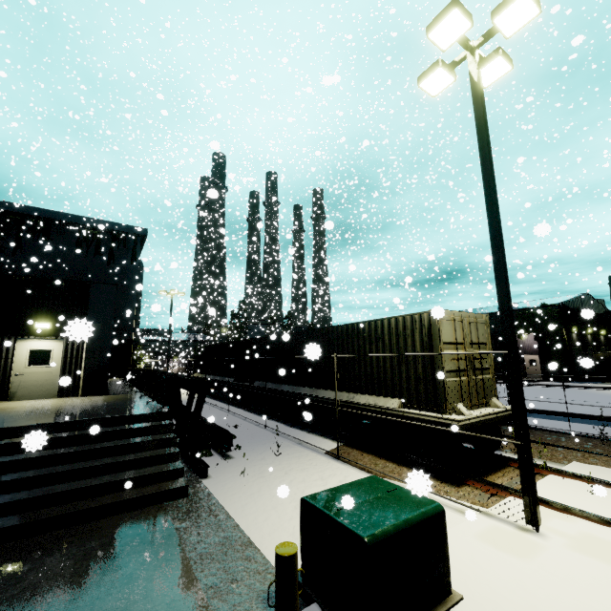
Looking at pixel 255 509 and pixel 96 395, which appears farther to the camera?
pixel 96 395

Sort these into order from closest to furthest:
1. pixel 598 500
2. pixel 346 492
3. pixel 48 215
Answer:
pixel 346 492 < pixel 598 500 < pixel 48 215

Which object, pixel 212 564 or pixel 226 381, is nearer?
pixel 212 564

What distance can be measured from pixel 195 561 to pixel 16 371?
12528 millimetres

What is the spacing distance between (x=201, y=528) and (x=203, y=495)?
4.82 ft

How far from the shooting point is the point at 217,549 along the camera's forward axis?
4.87 m

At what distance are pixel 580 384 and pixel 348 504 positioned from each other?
121 ft

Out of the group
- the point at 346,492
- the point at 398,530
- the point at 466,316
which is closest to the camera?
the point at 398,530

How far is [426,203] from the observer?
17484mm

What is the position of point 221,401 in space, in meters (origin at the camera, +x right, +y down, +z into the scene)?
(-5.83, 6.70, 21.33)

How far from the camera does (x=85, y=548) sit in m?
4.94

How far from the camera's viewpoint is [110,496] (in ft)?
20.5

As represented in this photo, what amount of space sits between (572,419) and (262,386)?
637 inches

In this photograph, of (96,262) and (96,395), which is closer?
(96,395)

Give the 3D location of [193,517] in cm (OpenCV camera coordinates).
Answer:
(-215, 407, 586)

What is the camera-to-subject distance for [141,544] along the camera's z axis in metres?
5.02

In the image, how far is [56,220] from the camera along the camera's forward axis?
2611 cm

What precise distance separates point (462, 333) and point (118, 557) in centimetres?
870

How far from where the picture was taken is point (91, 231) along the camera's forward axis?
28.1 m

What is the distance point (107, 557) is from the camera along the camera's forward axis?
4715 mm

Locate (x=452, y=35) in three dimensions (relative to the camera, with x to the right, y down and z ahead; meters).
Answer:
(3.16, -5.79, 6.55)

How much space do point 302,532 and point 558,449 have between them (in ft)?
30.4

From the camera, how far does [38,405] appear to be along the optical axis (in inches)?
423
